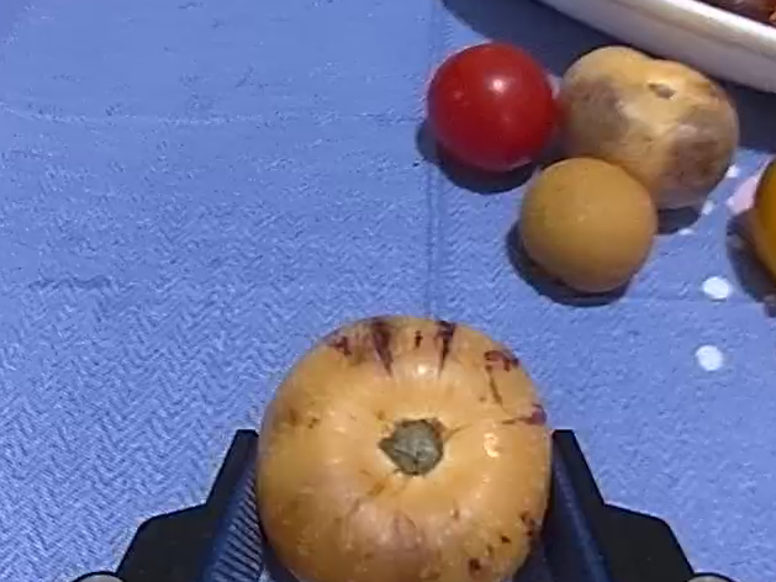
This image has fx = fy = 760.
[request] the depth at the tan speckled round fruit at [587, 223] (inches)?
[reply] around 5.9 inches
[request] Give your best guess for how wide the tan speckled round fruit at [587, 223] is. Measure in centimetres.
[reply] around 2.8 centimetres
